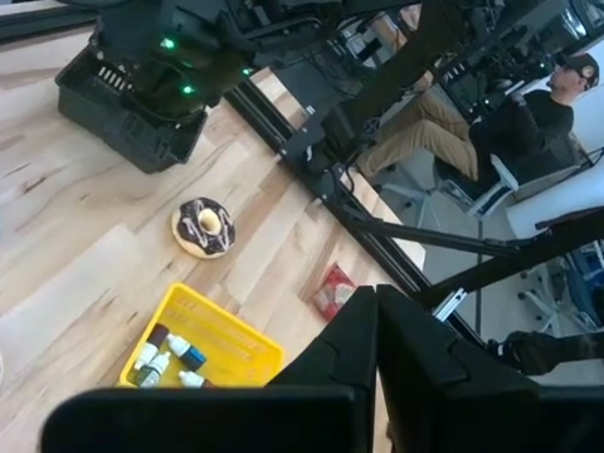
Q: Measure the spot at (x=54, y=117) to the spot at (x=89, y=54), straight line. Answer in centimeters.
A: Around 8.3 centimeters.
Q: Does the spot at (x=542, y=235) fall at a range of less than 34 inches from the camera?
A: yes
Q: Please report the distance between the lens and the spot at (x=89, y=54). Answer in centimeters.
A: The depth is 49.5 centimeters.
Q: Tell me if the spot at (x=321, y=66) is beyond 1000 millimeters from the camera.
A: yes
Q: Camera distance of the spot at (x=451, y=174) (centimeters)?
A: 257.6 centimeters.
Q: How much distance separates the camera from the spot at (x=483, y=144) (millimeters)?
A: Depth: 2370 millimeters.
